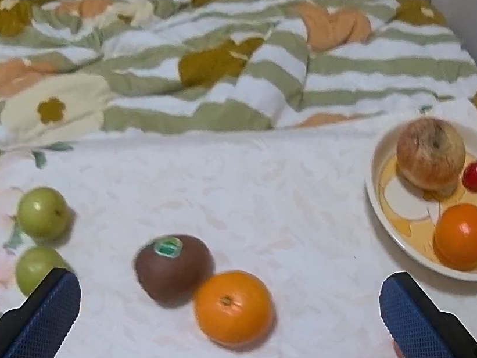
Q: Is the orange at pixel (232, 303) narrow enough for fingers limited to a 10 cm opening? True or false?
A: True.
Q: Moving the kiwi toward the green apple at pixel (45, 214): is that a move to the left or to the right in this view?
A: left
Q: To reach the orange at pixel (232, 303) in this image, which way should the green apple go vertically?
A: down
Q: Going by the image alone, is the green apple on the right or the left of the orange at pixel (232, 303)?
A: left
